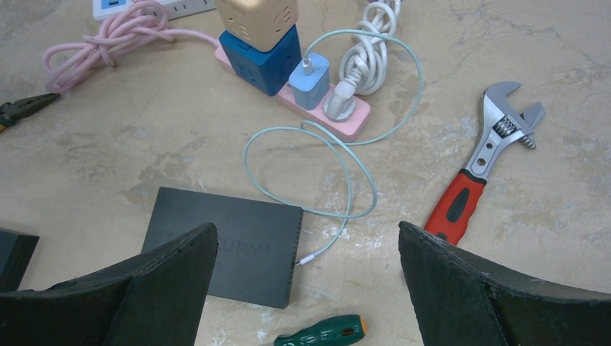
From the viewpoint of this photo, pixel (181, 328) is 10.5 cm away.
Between pixel (301, 225) and pixel (123, 68), the one that comes first in depth is pixel (301, 225).
Pixel (168, 187) is at a depth of 36.6 cm.
In camera coordinates, pixel (81, 309) has a depth of 6.0 cm.
